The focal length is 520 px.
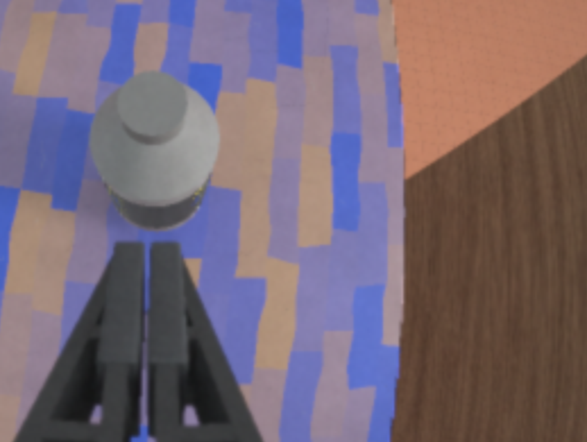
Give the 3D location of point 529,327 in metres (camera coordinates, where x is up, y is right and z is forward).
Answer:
(-0.157, 0.337, 0.686)

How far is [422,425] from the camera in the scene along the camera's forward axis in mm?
933

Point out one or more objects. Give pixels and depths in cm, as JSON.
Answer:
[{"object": "bottle", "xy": [157, 157], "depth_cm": 22.6}]

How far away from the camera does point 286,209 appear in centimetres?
36.5

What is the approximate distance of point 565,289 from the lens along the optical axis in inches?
24.49

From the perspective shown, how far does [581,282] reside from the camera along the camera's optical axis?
23.37 inches

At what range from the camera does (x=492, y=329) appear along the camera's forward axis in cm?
77.3

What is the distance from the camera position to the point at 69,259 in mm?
323

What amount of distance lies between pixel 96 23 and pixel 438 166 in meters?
0.784

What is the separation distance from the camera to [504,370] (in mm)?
726

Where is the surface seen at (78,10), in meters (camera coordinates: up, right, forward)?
(0.163, -0.164, 0.354)

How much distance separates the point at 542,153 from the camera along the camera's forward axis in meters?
0.687
